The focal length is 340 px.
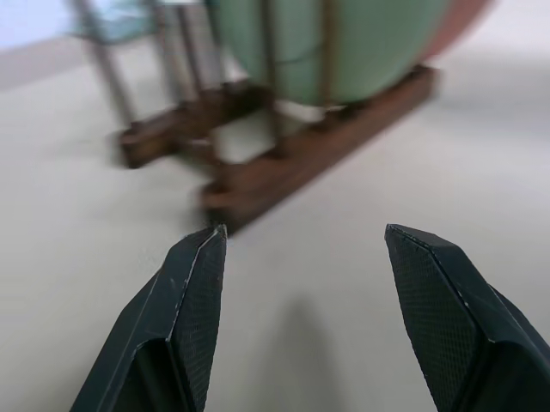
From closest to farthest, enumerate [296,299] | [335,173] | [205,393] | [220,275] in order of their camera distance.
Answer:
[205,393] → [220,275] → [296,299] → [335,173]

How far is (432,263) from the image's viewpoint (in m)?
0.074

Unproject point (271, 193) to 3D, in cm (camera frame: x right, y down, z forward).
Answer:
(-0.2, -0.7, 17.7)

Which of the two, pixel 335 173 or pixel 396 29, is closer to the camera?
pixel 396 29

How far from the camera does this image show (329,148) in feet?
0.649

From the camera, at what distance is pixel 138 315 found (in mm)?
64

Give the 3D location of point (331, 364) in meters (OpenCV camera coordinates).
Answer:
(0.018, 0.052, 0.111)

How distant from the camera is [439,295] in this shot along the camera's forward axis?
2.82 inches

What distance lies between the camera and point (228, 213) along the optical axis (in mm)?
161

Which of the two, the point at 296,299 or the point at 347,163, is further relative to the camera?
the point at 347,163

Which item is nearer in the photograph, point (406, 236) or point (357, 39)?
point (406, 236)

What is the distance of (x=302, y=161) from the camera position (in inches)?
7.25

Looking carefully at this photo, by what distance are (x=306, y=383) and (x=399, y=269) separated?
0.153 feet

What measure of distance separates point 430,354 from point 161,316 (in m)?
0.060

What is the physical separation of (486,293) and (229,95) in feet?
0.740

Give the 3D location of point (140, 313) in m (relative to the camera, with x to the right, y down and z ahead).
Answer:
(-0.026, 0.020, 0.065)

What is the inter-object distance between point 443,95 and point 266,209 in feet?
0.595

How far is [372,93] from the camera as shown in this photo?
0.203 m

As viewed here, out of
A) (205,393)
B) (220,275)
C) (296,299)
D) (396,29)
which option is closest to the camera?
(205,393)

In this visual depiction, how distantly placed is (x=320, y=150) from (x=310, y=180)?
18mm

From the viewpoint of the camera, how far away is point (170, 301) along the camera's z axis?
66 mm

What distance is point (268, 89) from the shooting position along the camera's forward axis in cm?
16.2

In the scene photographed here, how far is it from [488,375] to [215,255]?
0.218ft
